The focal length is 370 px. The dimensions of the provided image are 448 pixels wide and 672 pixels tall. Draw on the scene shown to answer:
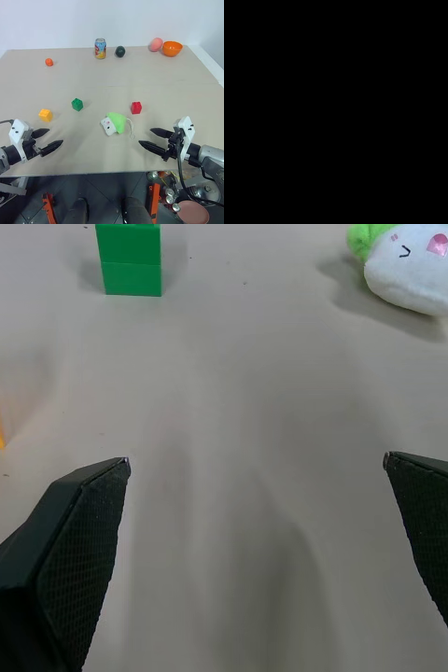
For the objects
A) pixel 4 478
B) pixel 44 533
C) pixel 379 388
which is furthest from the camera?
pixel 379 388

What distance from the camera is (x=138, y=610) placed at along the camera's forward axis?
0.118m

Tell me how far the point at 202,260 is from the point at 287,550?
7.91 inches

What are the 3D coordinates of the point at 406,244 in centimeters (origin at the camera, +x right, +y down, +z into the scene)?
(10.3, -11.6, 20.5)

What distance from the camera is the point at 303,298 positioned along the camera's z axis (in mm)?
237

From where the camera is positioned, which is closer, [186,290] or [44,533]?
[44,533]

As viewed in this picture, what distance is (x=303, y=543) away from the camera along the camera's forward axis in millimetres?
139

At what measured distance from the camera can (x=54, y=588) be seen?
60 millimetres

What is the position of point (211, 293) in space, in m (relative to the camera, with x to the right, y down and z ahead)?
(-0.008, -0.096, 0.228)

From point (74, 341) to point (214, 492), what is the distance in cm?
11.1

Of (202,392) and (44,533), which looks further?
(202,392)

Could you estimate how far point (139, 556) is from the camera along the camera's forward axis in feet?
0.426

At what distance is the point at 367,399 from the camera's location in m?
0.188

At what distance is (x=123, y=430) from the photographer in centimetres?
16.0

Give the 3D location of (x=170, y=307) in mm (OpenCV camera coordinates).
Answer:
(-31, -82, 215)

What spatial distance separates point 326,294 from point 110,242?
137 mm

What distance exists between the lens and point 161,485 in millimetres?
147

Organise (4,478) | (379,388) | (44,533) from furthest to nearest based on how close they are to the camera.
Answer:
(379,388) → (4,478) → (44,533)

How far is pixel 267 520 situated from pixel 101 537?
0.080 meters

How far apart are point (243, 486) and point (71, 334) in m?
0.123

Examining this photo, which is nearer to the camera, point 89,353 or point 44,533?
point 44,533

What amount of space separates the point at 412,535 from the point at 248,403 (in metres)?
0.105

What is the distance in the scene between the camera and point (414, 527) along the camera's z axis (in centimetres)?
8.6
